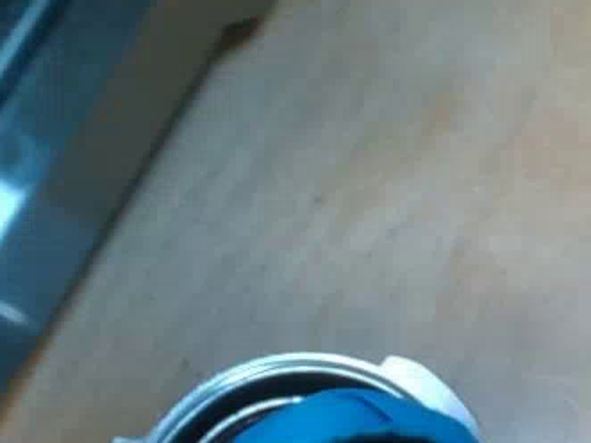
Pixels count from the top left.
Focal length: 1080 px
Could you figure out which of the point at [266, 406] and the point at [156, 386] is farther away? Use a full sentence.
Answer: Depth comparison of the point at [266, 406] and the point at [156, 386]: the farther is the point at [156, 386].
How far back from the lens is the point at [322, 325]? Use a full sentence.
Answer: The distance between the lens and the point at [322, 325] is 24.2 centimetres.
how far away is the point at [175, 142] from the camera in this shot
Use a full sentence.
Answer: The distance between the lens and the point at [175, 142] is 25.7 centimetres.
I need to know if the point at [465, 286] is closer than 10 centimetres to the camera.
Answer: no
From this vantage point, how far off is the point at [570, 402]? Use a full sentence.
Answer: Measured from the camera, the point at [570, 402] is 23.4 centimetres away.
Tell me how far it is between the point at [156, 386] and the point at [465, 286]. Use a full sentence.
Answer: The actual distance between the point at [156, 386] and the point at [465, 286] is close to 7.3 centimetres.
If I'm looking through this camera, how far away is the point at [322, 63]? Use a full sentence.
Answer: From the viewpoint of this photo, the point at [322, 63] is 26.0 centimetres away.
